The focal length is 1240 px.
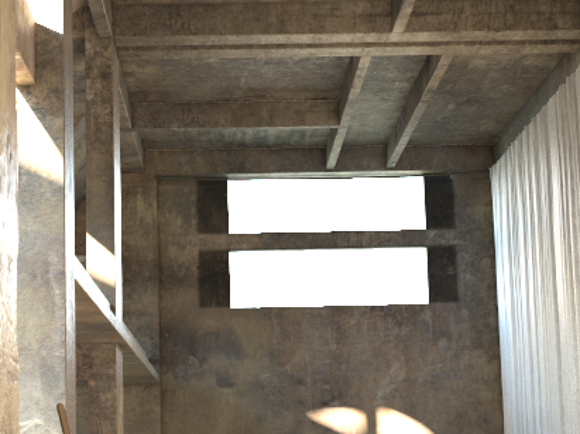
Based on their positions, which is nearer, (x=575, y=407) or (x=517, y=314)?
(x=575, y=407)

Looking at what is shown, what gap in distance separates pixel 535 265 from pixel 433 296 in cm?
464

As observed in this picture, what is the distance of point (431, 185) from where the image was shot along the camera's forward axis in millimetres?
29880

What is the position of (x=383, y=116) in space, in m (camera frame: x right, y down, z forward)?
(2.01, -2.16, 27.22)

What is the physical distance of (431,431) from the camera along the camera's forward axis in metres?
28.7

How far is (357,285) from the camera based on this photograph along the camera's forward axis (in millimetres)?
57482

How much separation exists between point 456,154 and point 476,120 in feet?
6.79

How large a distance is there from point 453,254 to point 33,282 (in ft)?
60.9

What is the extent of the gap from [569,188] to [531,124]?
3.23m

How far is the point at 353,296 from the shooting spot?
57.6m

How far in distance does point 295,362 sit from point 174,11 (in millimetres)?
10936

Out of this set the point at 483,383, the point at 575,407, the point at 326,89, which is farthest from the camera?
the point at 483,383

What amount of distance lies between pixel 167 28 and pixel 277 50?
195 cm

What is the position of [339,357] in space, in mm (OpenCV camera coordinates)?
(1159, 3300, 28930)

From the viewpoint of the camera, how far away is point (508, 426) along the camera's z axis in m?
27.4

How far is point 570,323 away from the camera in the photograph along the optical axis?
22324 millimetres

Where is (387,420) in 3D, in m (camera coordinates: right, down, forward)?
(2.27, 4.76, 28.67)

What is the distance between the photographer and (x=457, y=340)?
2914 cm

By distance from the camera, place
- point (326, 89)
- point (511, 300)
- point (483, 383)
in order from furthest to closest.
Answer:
point (483, 383) > point (511, 300) > point (326, 89)

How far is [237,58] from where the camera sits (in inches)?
914

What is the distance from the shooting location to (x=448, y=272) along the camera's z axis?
29.5 meters

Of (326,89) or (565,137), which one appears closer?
(565,137)

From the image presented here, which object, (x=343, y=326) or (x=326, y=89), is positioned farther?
(x=343, y=326)
